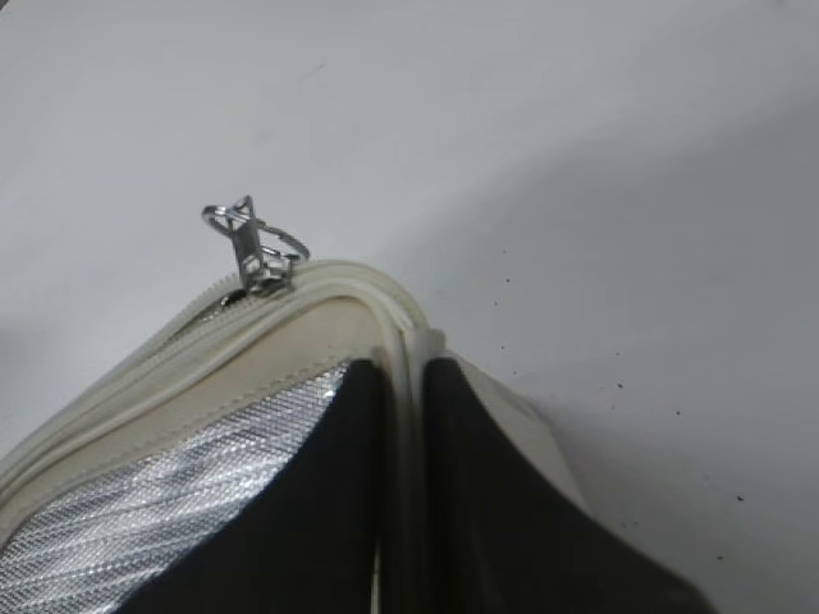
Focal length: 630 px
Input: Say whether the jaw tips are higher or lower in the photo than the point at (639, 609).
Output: The jaw tips are higher in the photo.
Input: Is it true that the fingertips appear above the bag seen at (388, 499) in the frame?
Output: Yes.
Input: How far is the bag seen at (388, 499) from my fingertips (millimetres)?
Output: 22 millimetres from the fingertips.
